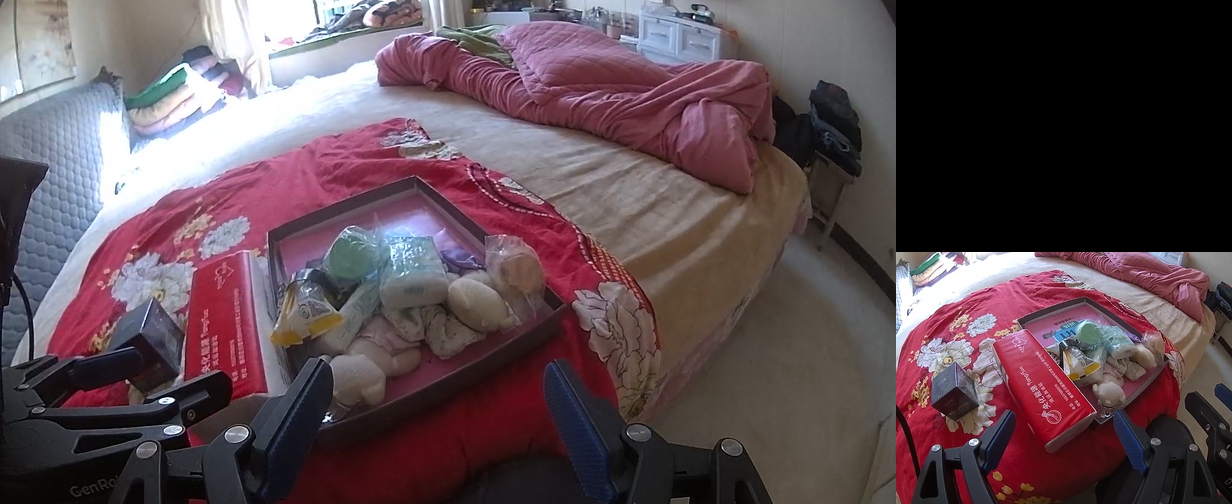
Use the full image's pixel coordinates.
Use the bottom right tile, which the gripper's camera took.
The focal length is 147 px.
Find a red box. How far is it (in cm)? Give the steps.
Location: (1041, 381)
Edges: (1017, 403), (1062, 370)
Size in pixels = sqrt((1062 - 1017)^2 + (403 - 370)^2) = 56 px
True size: about 7.1 cm
Distance = focal length * true size / size in pixels = 147 * 7.1 / 56 = 18.6 cm
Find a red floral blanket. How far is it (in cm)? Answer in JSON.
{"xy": [954, 339], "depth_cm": 35.1}
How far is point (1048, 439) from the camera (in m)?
0.139
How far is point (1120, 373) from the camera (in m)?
0.254
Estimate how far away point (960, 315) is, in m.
0.419
